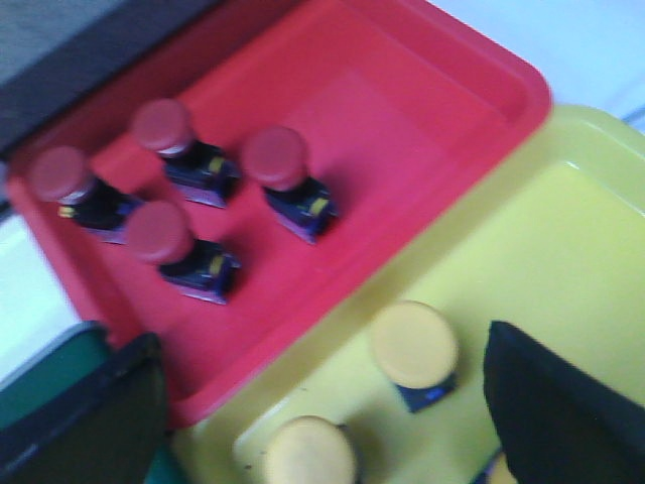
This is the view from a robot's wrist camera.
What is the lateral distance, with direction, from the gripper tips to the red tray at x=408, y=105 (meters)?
0.061 m to the right.
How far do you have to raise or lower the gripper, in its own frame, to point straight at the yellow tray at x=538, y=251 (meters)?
0.046 m down.
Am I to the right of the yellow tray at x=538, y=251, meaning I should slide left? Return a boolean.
False
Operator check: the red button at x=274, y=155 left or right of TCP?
Left.
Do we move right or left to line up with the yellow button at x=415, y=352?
Right.
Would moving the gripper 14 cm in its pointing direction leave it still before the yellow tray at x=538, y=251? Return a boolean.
True
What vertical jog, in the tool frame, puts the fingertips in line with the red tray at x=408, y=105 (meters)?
0.029 m up.
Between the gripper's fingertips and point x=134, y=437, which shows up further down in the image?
Point x=134, y=437.
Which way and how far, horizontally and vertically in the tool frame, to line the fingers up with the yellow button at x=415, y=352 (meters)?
0.038 m to the right, then 0.054 m down.
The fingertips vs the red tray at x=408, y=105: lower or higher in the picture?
Lower.
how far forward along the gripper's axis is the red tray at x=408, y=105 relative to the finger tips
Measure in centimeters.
Roughly 27.7 cm.
